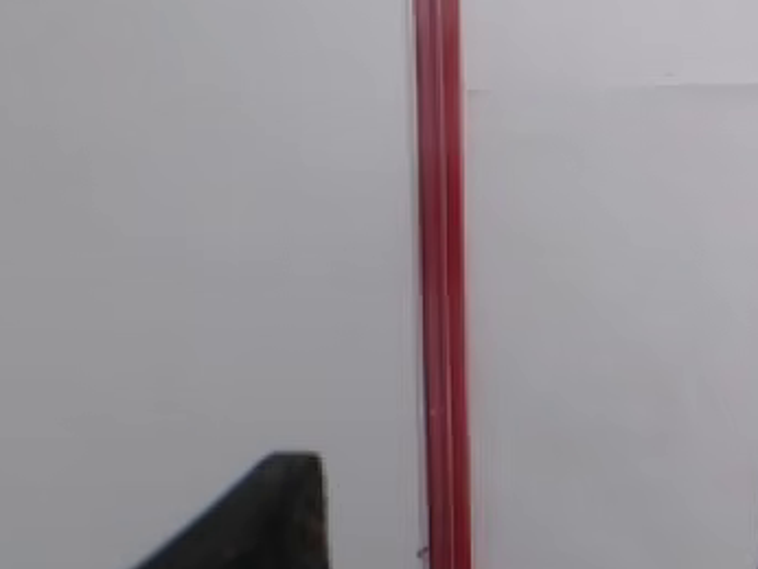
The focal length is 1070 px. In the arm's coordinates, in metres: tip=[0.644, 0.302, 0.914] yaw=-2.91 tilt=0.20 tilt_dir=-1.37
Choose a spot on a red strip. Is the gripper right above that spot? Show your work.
Red strip: pixel (445, 222)
Going straight down, the gripper lands at: (533, 297)
Offset right in the picture ≈ -0.020 m
Offset up in the picture ≈ 0.018 m
Picture right, in the arm's axes = (cos(yaw), sin(yaw)) = (cos(-2.91), sin(-2.91)) = (-0.973, -0.230)
Picture up, in the arm's axes = (-sin(yaw), cos(yaw)) = (0.230, -0.973)
Move = offset right × picture right + offset up × picture up = -0.020 × (-0.973, -0.230) + 0.018 × (0.230, -0.973) = (0.024, -0.013) m
New position = tip + move = (0.644, 0.302) + (0.024, -0.013) = (0.668, 0.289) m
Length of the move = √(0.024² + (-0.013)²) = 0.027 m
Lined up (within 0.02 m)? 0.027 ≥ 0.02, so no
